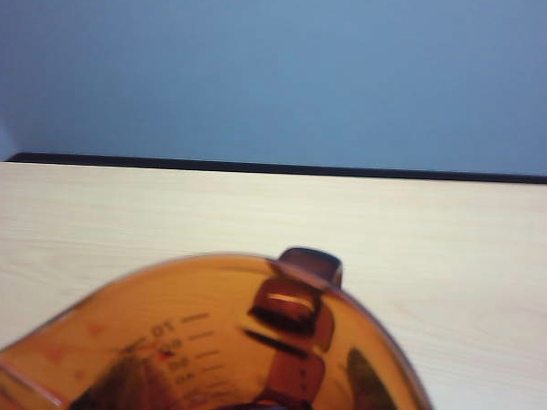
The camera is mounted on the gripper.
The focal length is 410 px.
With the spot at column 299, row 130 set to zero depth, the spot at column 92, row 113 sits at 7.7 cm.
Measured point to point, the spot at column 92, row 113 and the spot at column 538, row 376 are 58.0 cm apart.
Relative to the camera, the spot at column 383, row 80 sits at a depth of 43.5 cm.
Between the spot at column 453, row 347 and the spot at column 475, row 42, the distance is 28.5 cm.
